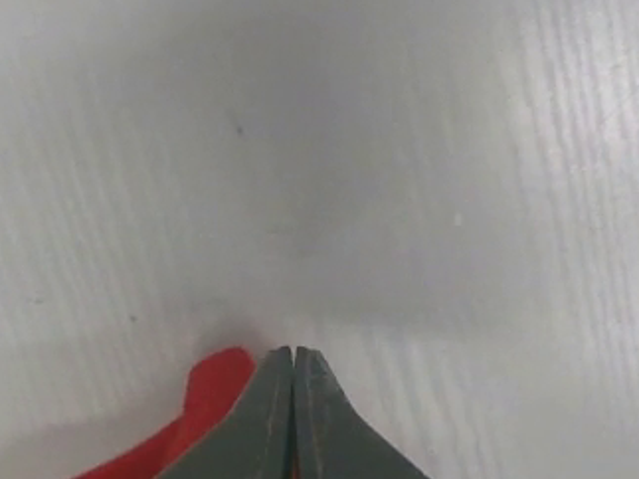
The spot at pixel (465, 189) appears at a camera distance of 16.3 centimeters.
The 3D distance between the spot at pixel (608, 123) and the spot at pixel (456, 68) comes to 3.2 centimeters.
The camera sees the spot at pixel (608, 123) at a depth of 15.5 centimeters.
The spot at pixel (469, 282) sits 16.8 centimeters from the camera.
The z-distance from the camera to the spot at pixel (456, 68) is 15.6 centimeters.
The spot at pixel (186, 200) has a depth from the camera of 17.4 centimeters.
